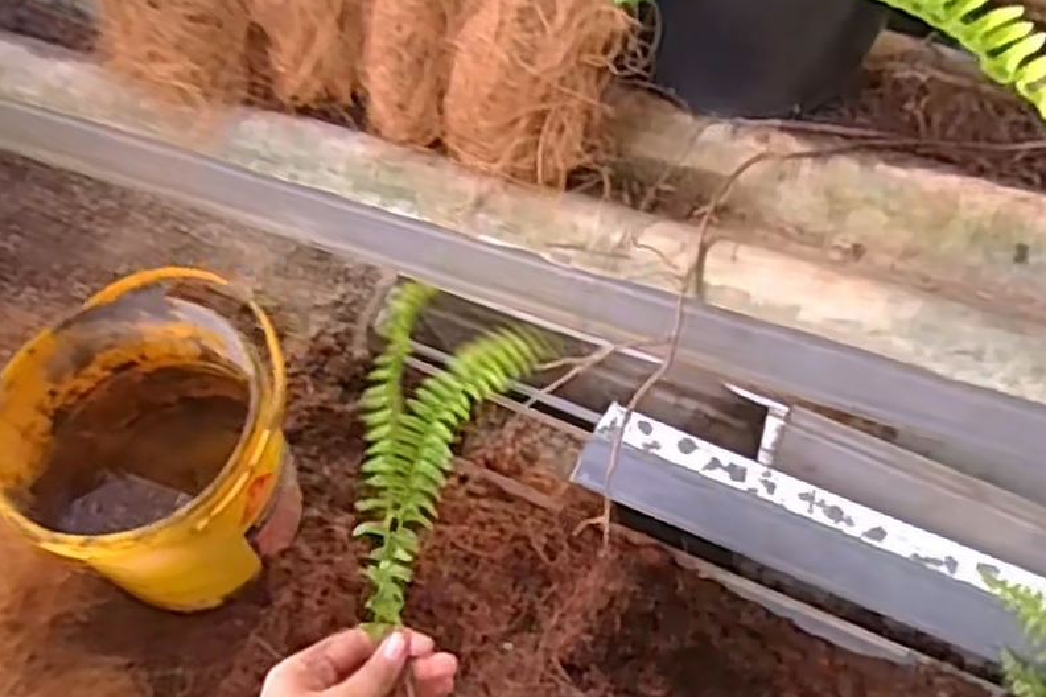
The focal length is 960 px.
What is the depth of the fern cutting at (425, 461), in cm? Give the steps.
Opposite edges: (532, 328), (364, 622)
Physical span ≈ 19.7 cm
Span in the image = √((532 - 364)² + (622 - 328)²) = 339 px
Distance = focal length × physical span / span in the image = 960 × 19.7 / 339 = 55.8 cm
